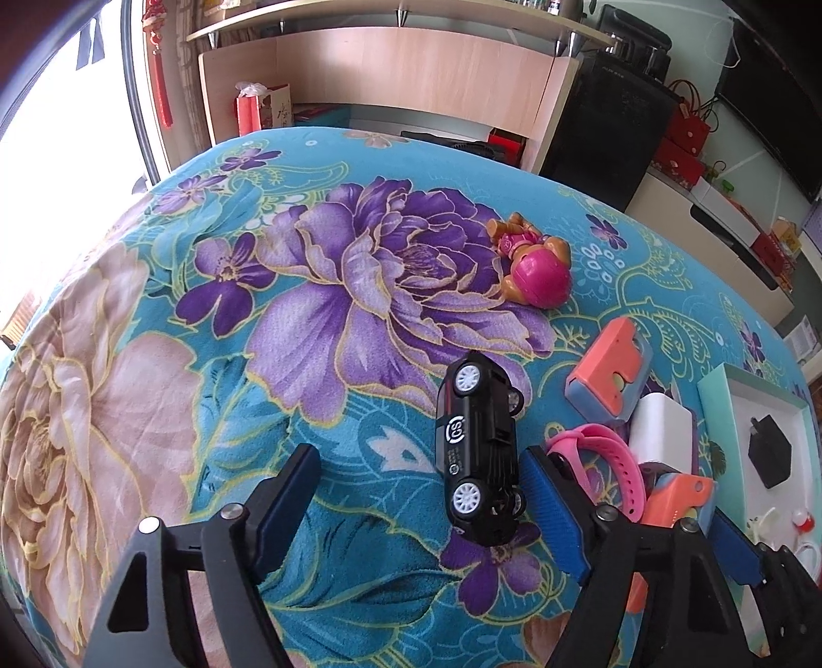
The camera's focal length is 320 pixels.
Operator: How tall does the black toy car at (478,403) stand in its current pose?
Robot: 0.032 m.
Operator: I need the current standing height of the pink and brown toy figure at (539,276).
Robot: 0.035 m.
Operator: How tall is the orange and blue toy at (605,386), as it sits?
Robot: 0.018 m.
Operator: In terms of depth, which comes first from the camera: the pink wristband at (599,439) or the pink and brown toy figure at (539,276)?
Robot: The pink wristband.
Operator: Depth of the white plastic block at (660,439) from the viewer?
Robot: 0.123 m.
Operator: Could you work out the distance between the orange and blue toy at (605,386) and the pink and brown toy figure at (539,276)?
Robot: 0.069 m.
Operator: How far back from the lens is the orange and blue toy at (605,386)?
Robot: 0.140 m.
